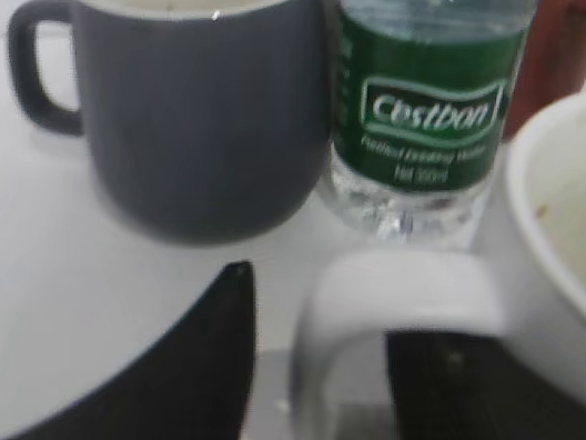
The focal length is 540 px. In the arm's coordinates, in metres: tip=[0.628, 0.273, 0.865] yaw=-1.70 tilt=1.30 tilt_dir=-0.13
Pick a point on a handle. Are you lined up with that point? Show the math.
Handle: at (396, 290)
Going straight down, the gripper lands at: (314, 395)
Error right in the picture ≈ 0.015 m
Error up in the picture ≈ -0.009 m (measured parallel to the ground, though from here the point appears above the landing spot)
Picture right, in the arm's axes = (cos(yaw), sin(yaw)) = (cos(-1.70), sin(-1.70)) = (-0.129, -0.992)
Picture up, in the arm's axes = (-sin(yaw), cos(yaw)) = (0.992, -0.129)
Move = error right · picture right + error up · picture up = 0.015 · (-0.129, -0.992) + (-0.009) · (0.992, -0.129) = (-0.011, -0.014) m
New position = tip + move = (0.628, 0.273) + (-0.011, -0.014) = (0.617, 0.259) m
Distance to move = √((-0.011)² + (-0.014)²) = 0.018 m
Lined up (within 0.02 m)? 0.018 < 0.02, so yes
